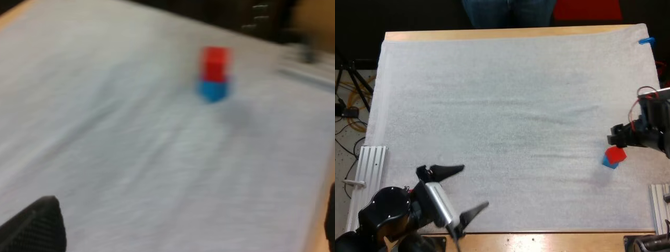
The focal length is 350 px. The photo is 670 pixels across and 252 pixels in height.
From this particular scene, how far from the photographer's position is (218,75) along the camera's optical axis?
0.528 metres

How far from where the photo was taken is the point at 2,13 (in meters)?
1.045

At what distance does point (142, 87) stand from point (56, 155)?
0.188 metres

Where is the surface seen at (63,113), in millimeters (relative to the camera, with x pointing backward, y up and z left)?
(-563, 19, 164)

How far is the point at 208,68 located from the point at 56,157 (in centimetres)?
25.3

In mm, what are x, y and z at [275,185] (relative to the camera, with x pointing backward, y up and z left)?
(-456, -77, -140)

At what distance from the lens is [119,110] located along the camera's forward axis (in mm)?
566

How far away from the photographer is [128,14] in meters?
0.775

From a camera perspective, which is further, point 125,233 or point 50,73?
point 50,73

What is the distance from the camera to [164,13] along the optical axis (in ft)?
2.540

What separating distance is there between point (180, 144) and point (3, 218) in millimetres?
246

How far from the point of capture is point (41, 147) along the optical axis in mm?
515

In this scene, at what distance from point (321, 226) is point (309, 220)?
1.3 centimetres

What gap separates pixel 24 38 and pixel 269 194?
55.7 cm

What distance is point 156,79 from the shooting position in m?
0.619

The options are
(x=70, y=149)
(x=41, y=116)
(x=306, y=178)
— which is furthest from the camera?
(x=41, y=116)

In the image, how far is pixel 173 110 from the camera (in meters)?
0.565

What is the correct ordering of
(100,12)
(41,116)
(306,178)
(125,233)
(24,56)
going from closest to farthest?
(125,233) → (306,178) → (41,116) → (24,56) → (100,12)

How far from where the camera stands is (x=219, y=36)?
0.708m

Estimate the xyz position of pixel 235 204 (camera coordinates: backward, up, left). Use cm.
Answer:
(-44.0, -9.7, -8.5)

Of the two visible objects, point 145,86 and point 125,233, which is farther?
point 145,86

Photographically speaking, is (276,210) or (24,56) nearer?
(276,210)

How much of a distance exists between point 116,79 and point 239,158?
0.264 meters
